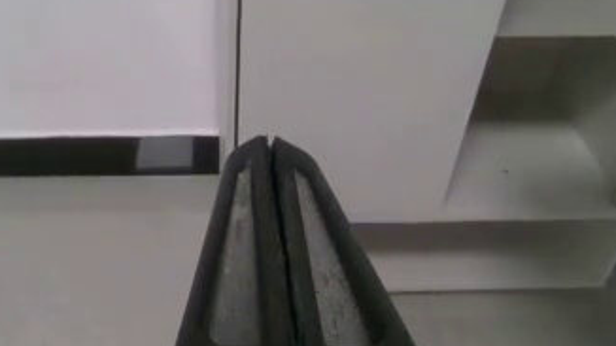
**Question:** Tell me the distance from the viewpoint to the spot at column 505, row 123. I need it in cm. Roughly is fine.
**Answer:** Somewhere near 82 cm.

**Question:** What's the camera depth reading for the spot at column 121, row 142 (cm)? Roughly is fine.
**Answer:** The depth is 82 cm.

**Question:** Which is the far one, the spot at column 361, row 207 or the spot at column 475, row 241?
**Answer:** Farther: the spot at column 475, row 241

